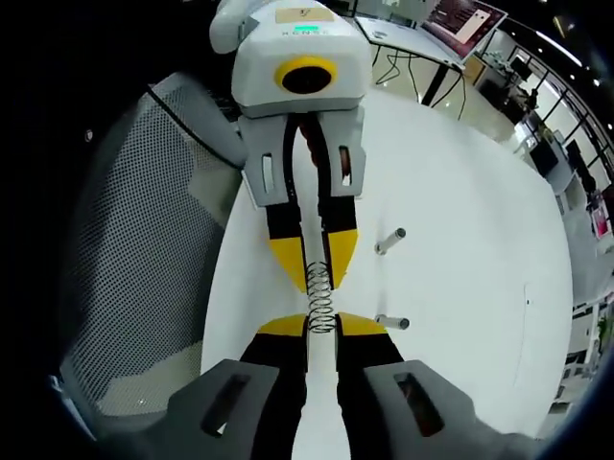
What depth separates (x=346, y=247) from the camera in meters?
0.14

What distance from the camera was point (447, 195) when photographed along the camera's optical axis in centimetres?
30.0

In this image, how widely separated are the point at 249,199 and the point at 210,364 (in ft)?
0.71

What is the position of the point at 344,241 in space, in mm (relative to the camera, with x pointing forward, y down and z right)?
(135, 9, 20)

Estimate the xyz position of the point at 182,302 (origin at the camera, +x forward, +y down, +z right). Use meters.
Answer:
(0.210, 0.097, -0.172)

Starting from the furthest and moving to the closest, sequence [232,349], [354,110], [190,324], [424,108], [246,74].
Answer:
1. [424,108]
2. [190,324]
3. [232,349]
4. [354,110]
5. [246,74]

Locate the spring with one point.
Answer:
(318,298)

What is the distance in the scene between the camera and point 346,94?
3.65 inches

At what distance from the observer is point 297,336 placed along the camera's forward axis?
82mm

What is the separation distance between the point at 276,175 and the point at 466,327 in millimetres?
322

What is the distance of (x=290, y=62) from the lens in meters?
0.06

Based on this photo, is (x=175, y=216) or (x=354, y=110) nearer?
(x=354, y=110)

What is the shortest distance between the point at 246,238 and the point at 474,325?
359 mm

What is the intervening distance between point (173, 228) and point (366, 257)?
23.6 centimetres

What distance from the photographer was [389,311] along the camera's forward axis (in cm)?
21.9

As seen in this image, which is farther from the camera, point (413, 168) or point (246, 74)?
point (413, 168)

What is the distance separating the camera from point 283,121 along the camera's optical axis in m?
0.11

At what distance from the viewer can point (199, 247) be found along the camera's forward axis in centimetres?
23.4
